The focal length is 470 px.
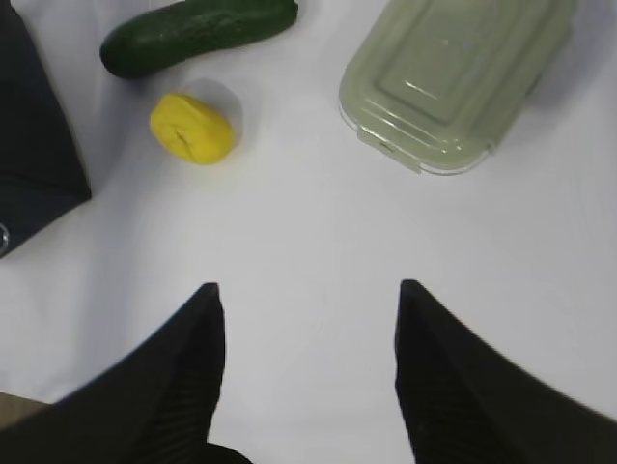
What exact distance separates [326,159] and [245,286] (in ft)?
0.375

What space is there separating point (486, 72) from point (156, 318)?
0.294 metres

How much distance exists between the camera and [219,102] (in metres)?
0.391

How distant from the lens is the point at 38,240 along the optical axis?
1.396 ft

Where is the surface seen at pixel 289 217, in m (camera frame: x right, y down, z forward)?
(-0.015, -0.011, 0.358)

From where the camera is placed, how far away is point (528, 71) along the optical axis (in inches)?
10.65

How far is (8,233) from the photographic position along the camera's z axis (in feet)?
1.257

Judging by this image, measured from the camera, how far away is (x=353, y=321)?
332 millimetres

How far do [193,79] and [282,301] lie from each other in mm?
204

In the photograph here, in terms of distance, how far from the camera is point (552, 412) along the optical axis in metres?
0.067

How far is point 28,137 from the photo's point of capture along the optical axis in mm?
371

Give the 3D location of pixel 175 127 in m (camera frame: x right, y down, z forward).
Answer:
(-0.099, -0.078, 0.351)

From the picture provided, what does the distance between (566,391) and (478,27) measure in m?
0.223

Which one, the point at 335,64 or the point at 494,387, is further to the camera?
the point at 335,64

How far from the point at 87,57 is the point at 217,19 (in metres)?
0.156

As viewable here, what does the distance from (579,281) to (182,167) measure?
0.983ft

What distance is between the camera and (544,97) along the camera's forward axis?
316mm

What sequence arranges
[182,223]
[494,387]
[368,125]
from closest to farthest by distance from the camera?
[494,387] → [368,125] → [182,223]

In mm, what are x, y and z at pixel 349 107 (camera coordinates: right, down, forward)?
(26, -78, 296)

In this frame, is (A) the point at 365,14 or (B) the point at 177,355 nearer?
(B) the point at 177,355

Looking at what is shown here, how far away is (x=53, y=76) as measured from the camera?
44.8 cm

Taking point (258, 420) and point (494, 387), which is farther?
point (258, 420)

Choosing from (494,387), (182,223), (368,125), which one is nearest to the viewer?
(494,387)
